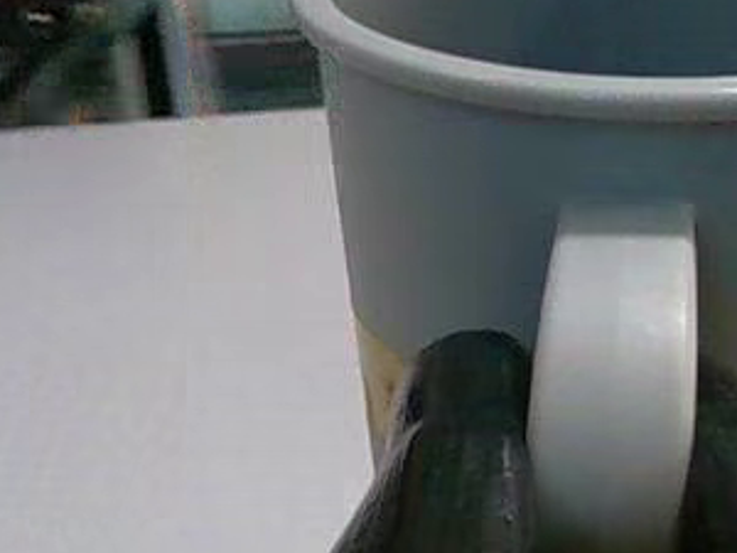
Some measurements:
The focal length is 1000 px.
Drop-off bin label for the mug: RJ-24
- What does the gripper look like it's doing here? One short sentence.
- It seems to be grasping or lining up on a mug by its handle.
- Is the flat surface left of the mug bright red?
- No, it's white or pale grey.
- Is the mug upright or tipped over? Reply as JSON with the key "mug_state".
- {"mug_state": "upright"}
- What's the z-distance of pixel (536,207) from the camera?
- 9.0 cm from the camera.
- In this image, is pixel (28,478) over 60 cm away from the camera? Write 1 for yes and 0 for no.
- 0
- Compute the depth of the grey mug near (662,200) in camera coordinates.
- Somewhere near 8.4 cm.
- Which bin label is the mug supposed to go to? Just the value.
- RJ-24
